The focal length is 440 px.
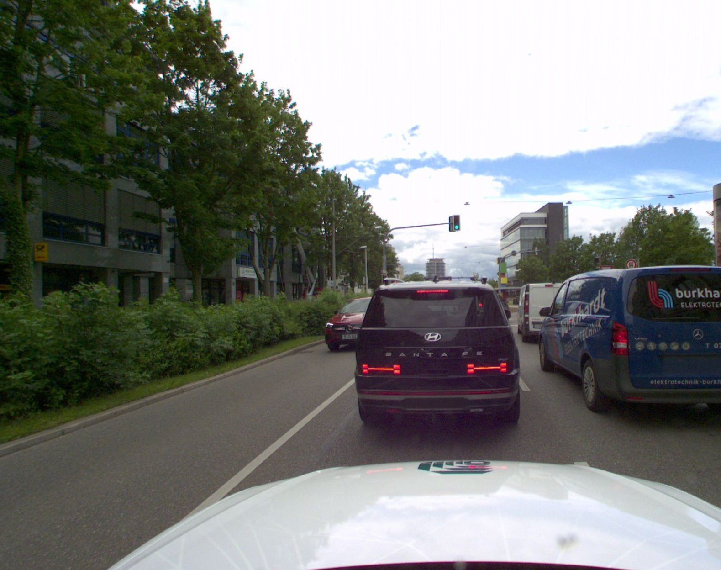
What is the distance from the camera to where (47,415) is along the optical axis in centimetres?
692

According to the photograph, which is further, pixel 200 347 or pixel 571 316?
pixel 200 347

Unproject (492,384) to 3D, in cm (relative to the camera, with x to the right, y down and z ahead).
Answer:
(134, 98, 423)

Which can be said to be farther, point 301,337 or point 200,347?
point 301,337

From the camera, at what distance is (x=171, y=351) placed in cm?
988

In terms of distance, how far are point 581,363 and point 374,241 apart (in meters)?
46.1

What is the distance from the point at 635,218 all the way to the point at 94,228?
61.4 meters

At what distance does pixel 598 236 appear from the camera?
5468 cm

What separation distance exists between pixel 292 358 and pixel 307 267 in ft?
104

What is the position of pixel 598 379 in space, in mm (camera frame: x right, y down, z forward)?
(2935, 1148, 4969)

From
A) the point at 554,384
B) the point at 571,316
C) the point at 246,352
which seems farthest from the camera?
the point at 246,352

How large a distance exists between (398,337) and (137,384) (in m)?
5.16

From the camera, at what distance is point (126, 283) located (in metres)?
28.0

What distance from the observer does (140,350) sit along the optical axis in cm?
873

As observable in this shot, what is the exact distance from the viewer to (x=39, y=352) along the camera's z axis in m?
6.73

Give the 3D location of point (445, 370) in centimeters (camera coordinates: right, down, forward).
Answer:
(88, 85, 433)

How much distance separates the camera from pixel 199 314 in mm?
11505

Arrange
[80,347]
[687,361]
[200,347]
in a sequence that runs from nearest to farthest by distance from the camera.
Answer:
[687,361]
[80,347]
[200,347]

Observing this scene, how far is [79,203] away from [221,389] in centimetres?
1628

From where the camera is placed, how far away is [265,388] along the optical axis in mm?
8426

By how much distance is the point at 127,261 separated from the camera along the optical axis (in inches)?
935

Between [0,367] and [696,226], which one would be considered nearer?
[0,367]

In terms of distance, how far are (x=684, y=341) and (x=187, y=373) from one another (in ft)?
30.6
